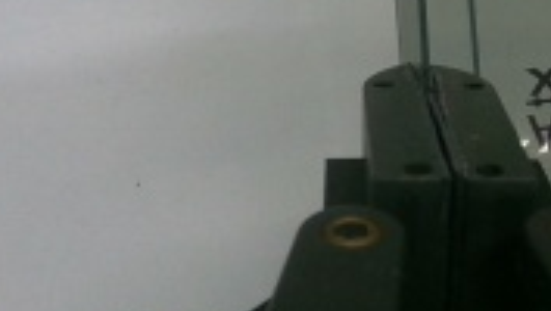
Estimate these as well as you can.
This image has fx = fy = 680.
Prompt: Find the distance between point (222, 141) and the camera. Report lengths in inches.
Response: About 5.9 inches

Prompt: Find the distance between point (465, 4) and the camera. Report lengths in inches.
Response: About 6.8 inches

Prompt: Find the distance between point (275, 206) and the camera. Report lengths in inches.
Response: About 5.8 inches

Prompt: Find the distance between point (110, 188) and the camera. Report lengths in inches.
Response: About 5.7 inches

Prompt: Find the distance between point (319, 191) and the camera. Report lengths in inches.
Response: About 5.8 inches

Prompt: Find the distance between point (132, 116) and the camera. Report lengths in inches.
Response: About 5.8 inches

